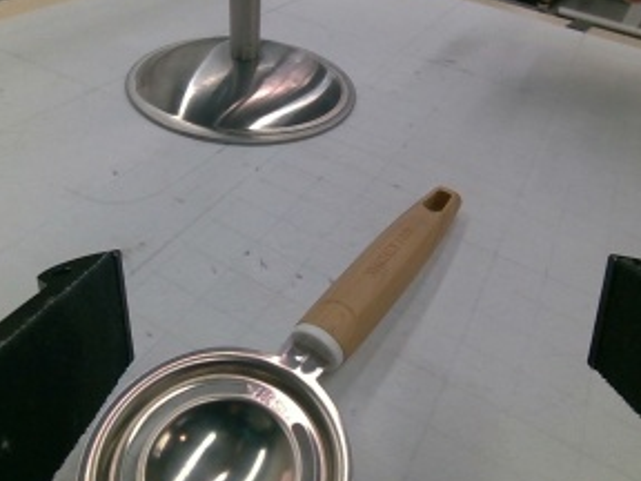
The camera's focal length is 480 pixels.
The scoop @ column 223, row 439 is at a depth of 149mm.
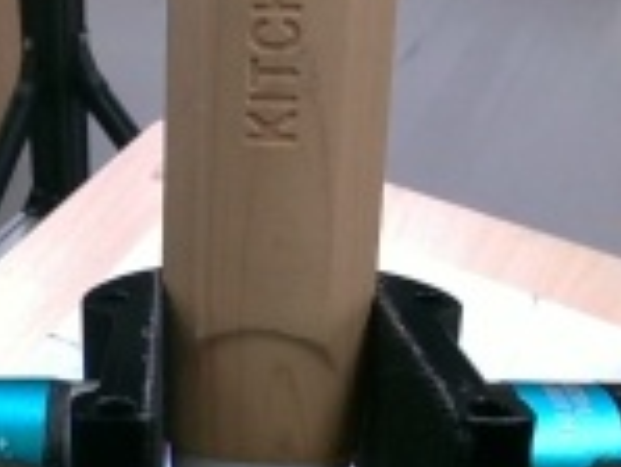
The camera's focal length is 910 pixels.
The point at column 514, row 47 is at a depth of 2386mm.
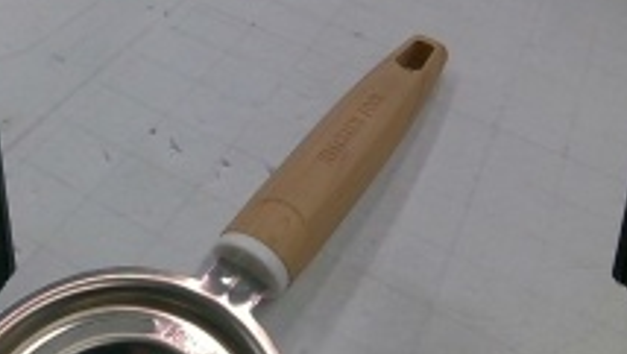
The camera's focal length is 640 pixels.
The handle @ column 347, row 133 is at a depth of 186mm.
